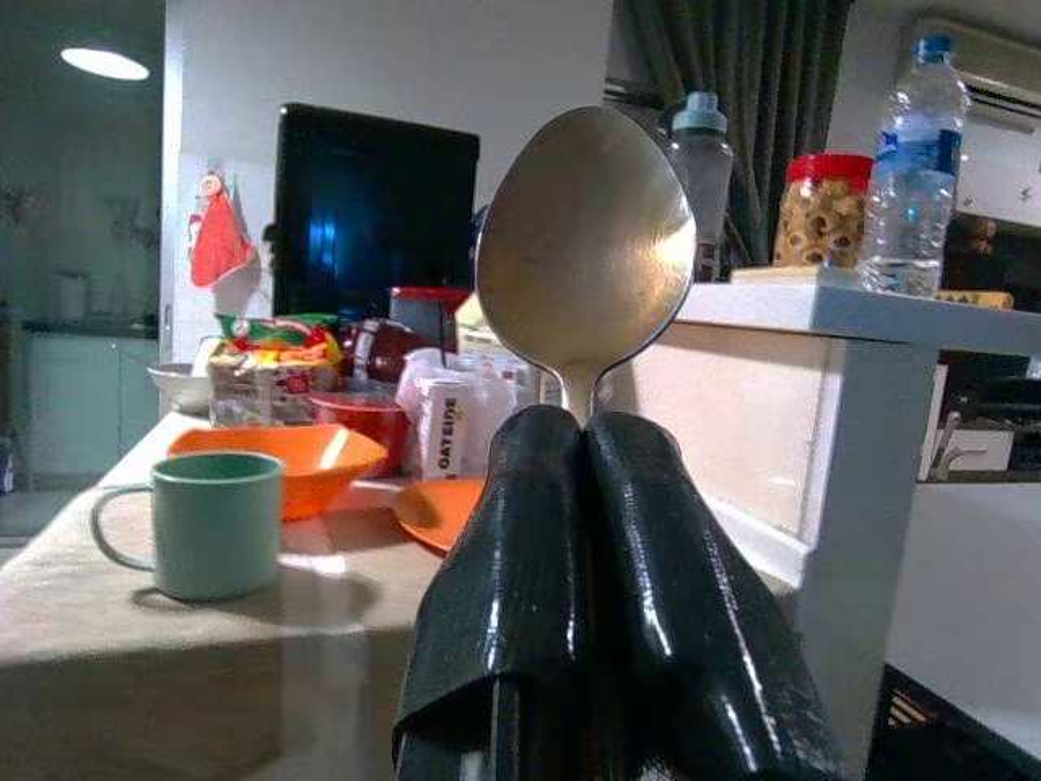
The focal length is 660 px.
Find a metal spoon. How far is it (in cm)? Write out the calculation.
Position in the image: (588, 236)
Edge pixels: (504, 344), (663, 156)
Apparent span = √((663 − 504)² + (344 − 156)²) = 246 px
Physical span ≈ 4.9 cm
Depth = focal length × physical span ÷ apparent span = 660 × 4.9 ÷ 246 = 13.1 cm
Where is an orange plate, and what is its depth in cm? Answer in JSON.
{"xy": [322, 472], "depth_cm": 53.1}
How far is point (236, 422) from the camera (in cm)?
75.8
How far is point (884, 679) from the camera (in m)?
0.553
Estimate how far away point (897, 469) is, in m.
0.503
